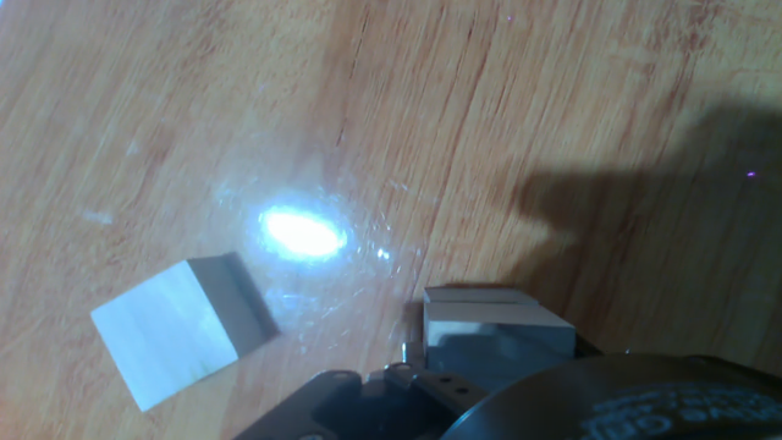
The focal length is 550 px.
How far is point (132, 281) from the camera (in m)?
0.294
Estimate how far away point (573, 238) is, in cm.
29.3
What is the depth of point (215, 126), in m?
0.294
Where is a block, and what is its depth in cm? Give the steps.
Location: (180, 325)
Edge pixels: (115, 362), (253, 286)
Size in the image = sqrt((253 - 115)^2 + (362 - 286)^2) = 158 px
True size: about 7.4 cm
Distance = focal length * true size / size in the image = 550 * 7.4 / 158 = 25.8 cm
